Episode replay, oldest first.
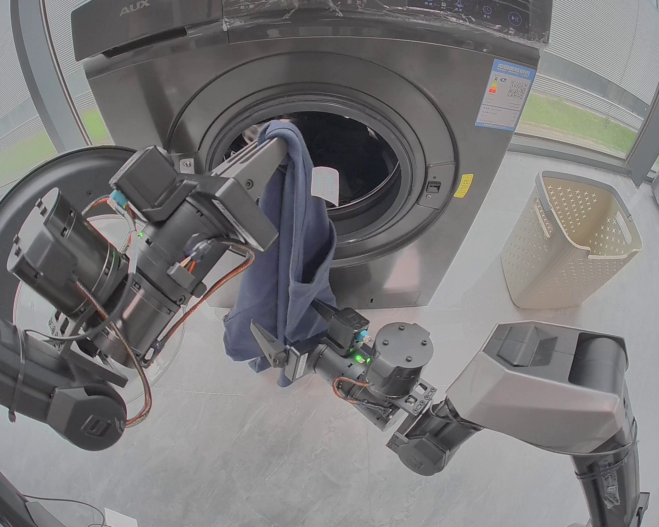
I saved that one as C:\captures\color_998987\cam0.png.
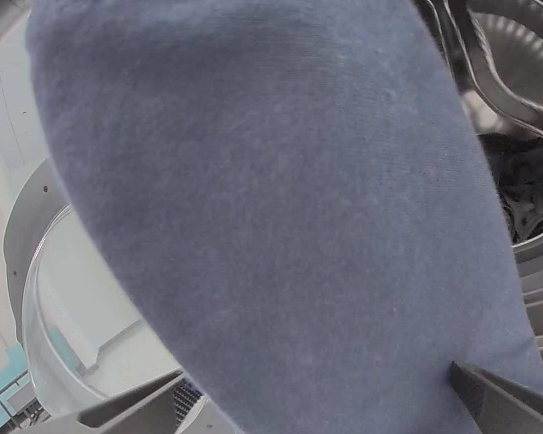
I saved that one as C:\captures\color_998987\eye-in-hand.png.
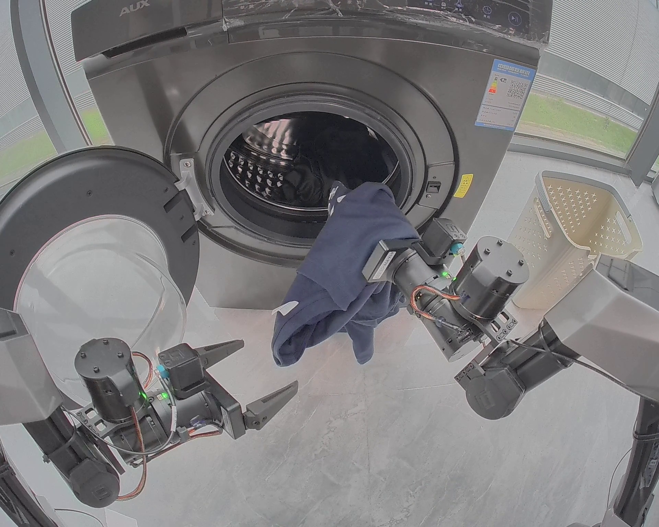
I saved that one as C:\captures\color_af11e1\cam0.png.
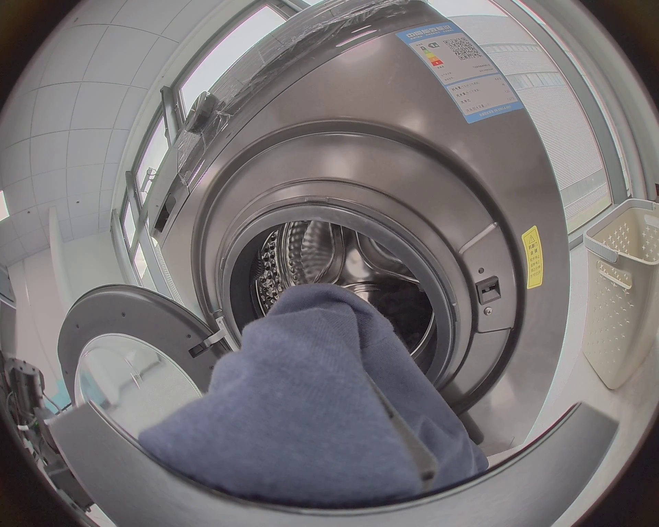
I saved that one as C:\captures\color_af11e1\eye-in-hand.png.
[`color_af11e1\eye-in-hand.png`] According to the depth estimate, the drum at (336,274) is 486 millimetres from the camera.
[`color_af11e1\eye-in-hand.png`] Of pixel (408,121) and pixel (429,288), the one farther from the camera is pixel (429,288).
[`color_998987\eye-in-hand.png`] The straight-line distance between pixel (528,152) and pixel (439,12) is 285 millimetres.
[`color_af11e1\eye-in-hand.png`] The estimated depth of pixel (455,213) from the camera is 123 millimetres.
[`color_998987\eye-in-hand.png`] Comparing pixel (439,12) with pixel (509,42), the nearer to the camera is pixel (509,42).
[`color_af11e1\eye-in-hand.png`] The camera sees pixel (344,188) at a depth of 150 millimetres.
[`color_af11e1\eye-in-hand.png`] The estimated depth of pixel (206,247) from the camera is 237 millimetres.
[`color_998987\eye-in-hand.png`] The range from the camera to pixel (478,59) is 296 millimetres.
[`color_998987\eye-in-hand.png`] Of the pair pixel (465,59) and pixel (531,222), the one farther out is pixel (465,59).
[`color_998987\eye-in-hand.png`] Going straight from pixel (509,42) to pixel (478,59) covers 65 millimetres.
